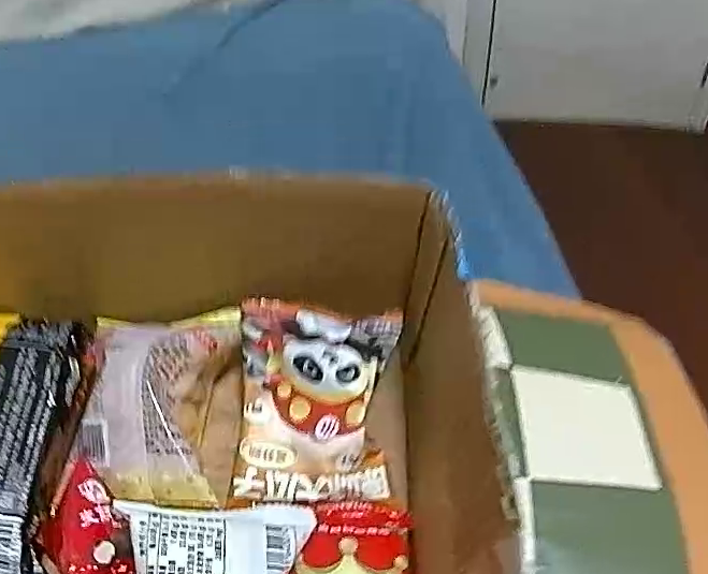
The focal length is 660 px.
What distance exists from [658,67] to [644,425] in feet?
5.79

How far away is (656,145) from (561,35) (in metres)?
0.43

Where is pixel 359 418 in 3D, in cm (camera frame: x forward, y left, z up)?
(30.1, -0.3, -6.0)

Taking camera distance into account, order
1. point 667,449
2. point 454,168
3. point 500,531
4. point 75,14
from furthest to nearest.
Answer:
1. point 75,14
2. point 454,168
3. point 667,449
4. point 500,531

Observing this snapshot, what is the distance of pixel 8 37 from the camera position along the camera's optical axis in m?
1.37

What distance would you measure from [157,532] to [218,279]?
0.14 meters

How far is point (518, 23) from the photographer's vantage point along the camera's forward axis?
5.500 ft

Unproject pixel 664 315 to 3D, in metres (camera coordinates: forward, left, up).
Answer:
(1.380, -0.686, -0.031)

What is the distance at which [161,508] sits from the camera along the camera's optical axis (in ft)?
0.82

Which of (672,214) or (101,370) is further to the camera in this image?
(672,214)

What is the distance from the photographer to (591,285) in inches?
56.17

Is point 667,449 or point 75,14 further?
point 75,14

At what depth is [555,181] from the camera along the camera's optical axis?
1.67 meters

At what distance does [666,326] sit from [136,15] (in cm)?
134.1

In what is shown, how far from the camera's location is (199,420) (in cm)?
31.5

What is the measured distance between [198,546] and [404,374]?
146 millimetres

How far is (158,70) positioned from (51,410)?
3.494 feet

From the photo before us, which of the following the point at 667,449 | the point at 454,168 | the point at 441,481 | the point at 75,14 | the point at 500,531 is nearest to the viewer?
the point at 500,531

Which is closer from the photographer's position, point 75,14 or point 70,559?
point 70,559

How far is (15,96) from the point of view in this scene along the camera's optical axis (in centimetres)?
119.1

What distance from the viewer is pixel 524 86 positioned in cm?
182.8

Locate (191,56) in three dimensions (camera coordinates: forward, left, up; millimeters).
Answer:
(1241, 298, 466)

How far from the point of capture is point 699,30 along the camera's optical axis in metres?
1.67
